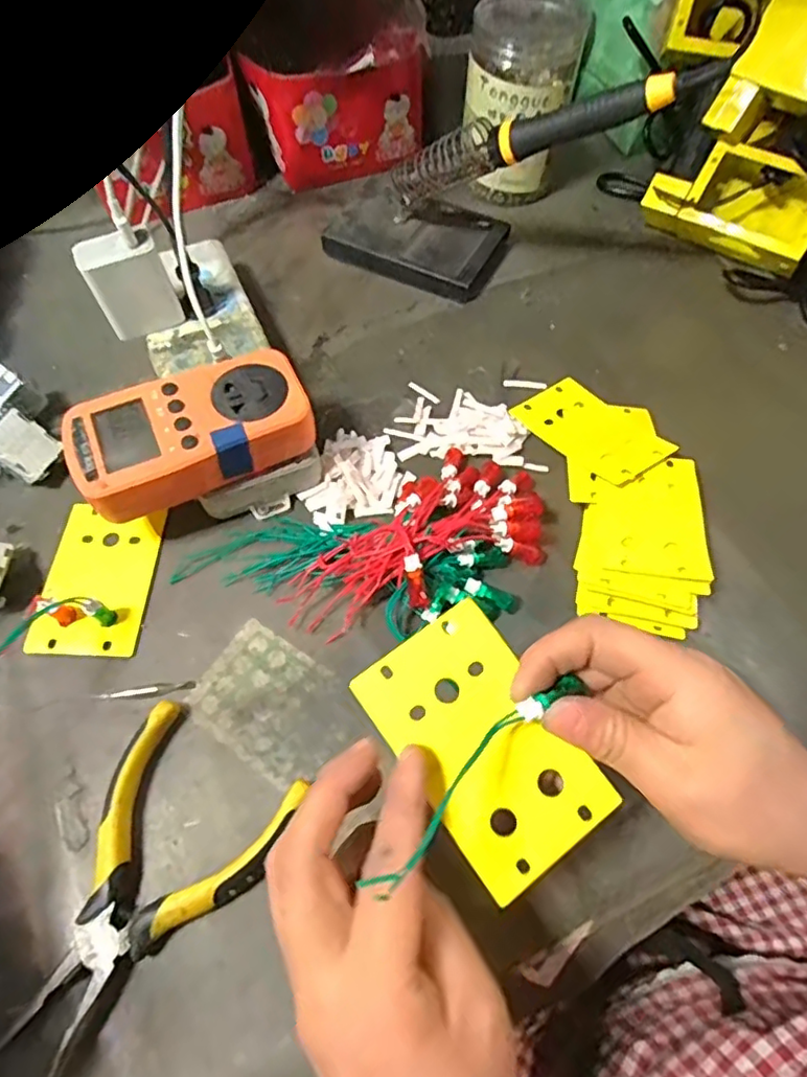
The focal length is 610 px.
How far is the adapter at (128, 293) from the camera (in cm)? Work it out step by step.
Endpoints: (105, 234), (150, 334)
Physical span: about 7.1 cm
Span in the image = sqrt((150 - 105)^2 + (334 - 234)^2) = 110 px
Distance from the camera = focal length * physical span / span in the image = 610 * 7.1 / 110 = 39.4 cm
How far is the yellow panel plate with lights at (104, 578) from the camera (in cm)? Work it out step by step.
Endpoints: (86, 503), (48, 655)
Physical span: about 8.9 cm
Span in the image = sqrt((86 - 48)^2 + (655 - 503)^2) = 157 px
Distance from the camera = focal length * physical span / span in the image = 610 * 8.9 / 157 = 34.6 cm
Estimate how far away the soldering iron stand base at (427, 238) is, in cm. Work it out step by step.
Endpoints: (336, 218), (494, 271)
Physical span: about 13.6 cm
Span in the image = sqrt((494 - 336)^2 + (271 - 218)^2) = 167 px
Distance from the camera = focal length * physical span / span in the image = 610 * 13.6 / 167 = 49.7 cm
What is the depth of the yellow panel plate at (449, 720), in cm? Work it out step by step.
Endpoints: (409, 638), (565, 856)
Physical span: about 10.3 cm
Span in the image = sqrt((565 - 409)^2 + (856 - 638)^2) = 268 px
Distance from the camera = focal length * physical span / span in the image = 610 * 10.3 / 268 = 23.4 cm
